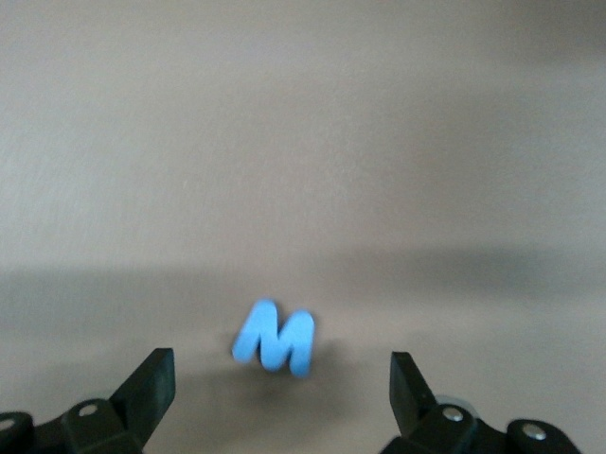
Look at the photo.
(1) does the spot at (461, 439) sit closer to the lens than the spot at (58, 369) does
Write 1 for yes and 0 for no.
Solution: 1
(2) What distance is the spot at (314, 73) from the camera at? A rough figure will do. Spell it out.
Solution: nineteen centimetres
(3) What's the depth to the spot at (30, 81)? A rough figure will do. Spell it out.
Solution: seventeen centimetres
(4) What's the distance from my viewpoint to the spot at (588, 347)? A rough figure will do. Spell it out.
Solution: twenty-one centimetres
